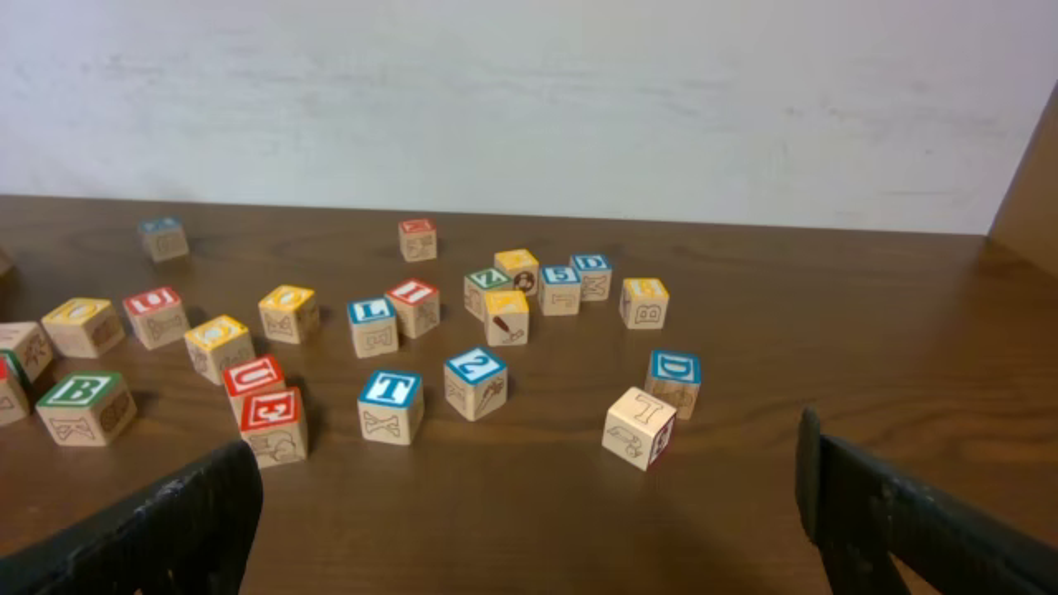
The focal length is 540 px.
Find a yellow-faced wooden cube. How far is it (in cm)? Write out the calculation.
Pixel: (219, 341)
Edges: (193, 363), (248, 336)
Apparent size = sqrt((248 - 193)^2 + (363 - 336)^2) = 61 px
True size: about 3.9 cm
Distance = focal length * true size / apparent size = 540 * 3.9 / 61 = 34.5 cm
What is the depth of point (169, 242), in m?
0.491
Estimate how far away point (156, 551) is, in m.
0.067
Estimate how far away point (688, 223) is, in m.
0.630
